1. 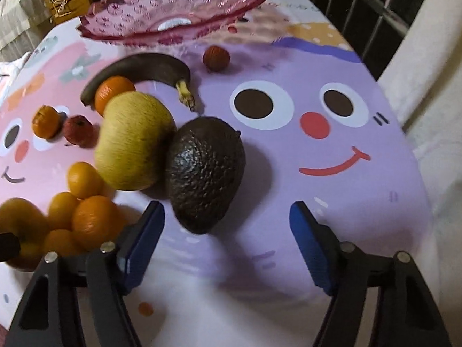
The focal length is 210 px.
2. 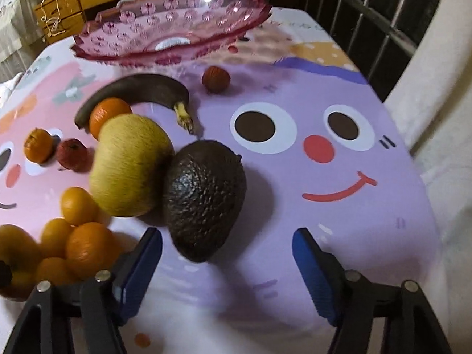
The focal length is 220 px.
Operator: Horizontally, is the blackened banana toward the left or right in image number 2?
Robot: Left
